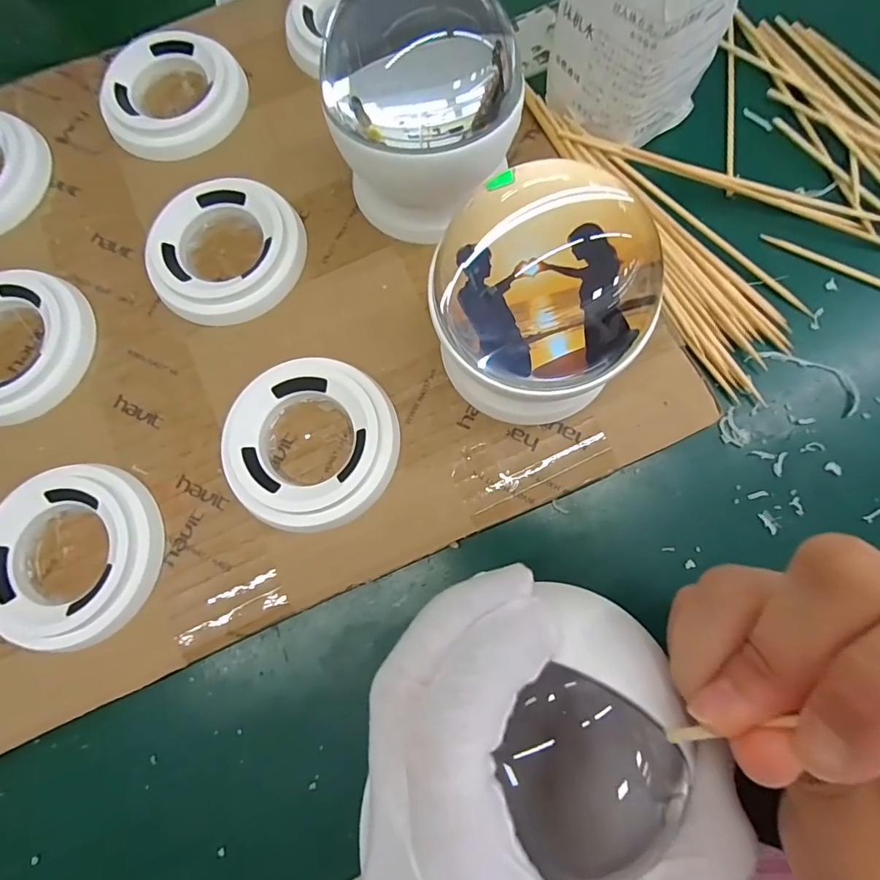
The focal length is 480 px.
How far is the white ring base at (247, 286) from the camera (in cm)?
22.3
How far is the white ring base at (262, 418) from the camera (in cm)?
19.9
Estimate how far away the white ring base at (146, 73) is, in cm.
24.6
